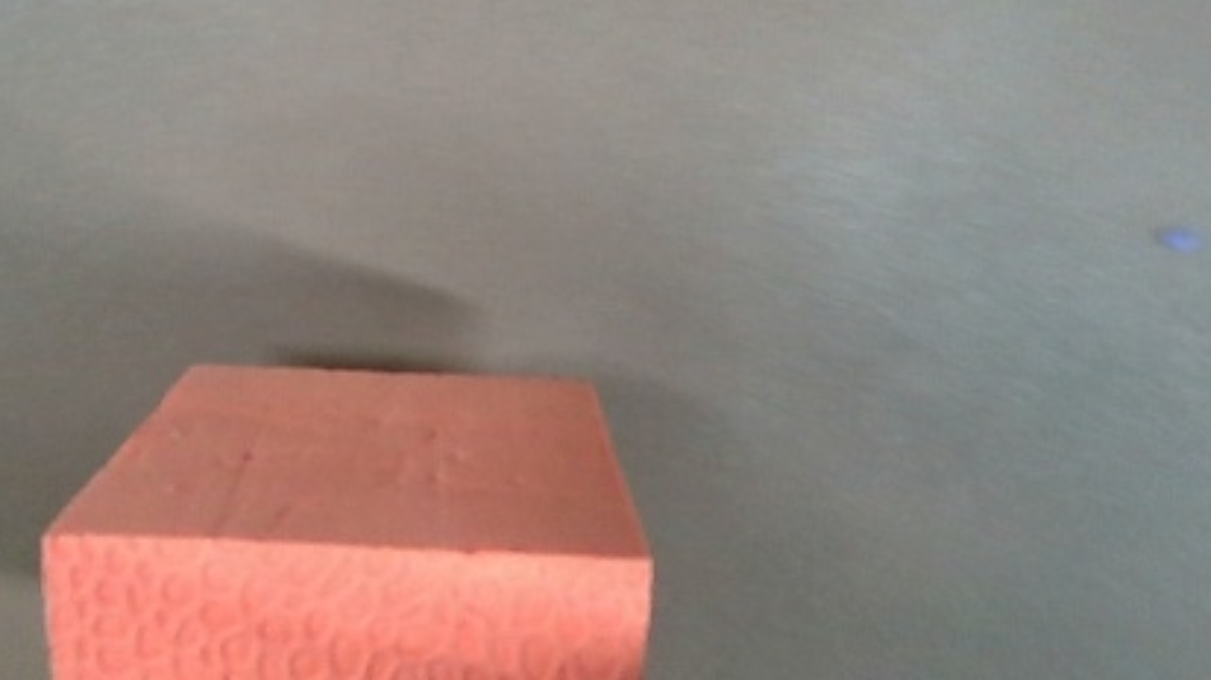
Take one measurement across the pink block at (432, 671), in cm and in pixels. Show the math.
True span ≈ 5.8 cm
Edges: (54, 671), (640, 671)
Span in pixels = 640 - 54 = 586 px
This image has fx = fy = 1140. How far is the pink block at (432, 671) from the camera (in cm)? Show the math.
Depth = focal length * true span / span in pixels = 1140 * 5.8 / 586 = 11.3 cm
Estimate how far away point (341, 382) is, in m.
0.16
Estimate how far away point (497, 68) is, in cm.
18.9
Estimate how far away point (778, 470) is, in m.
0.20
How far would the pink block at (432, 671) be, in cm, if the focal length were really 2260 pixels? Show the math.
Depth = focal length * true span / span in pixels = 2260 * 5.8 / 586 = 22.4 cm
